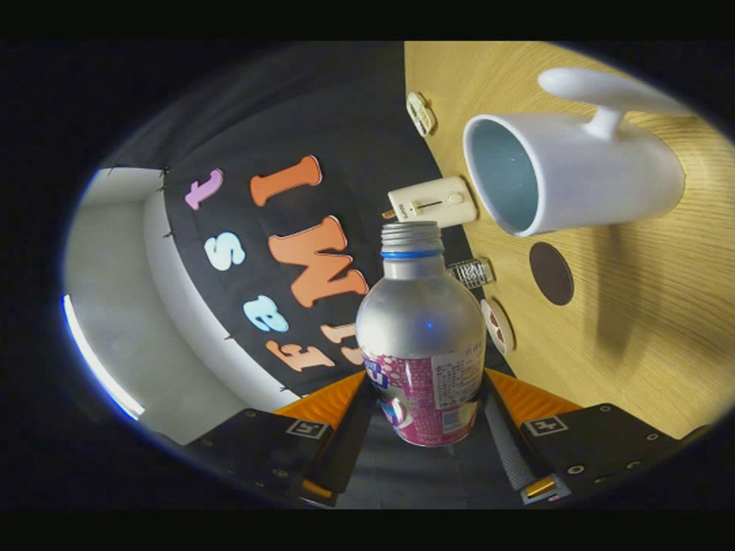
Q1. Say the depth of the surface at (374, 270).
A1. approx. 38.9 inches

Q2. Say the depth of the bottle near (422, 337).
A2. approx. 3.8 inches

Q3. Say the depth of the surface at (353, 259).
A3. approx. 38.2 inches

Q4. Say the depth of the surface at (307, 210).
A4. approx. 34.8 inches

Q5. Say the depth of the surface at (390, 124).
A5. approx. 27.8 inches

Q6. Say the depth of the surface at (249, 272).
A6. approx. 40.9 inches

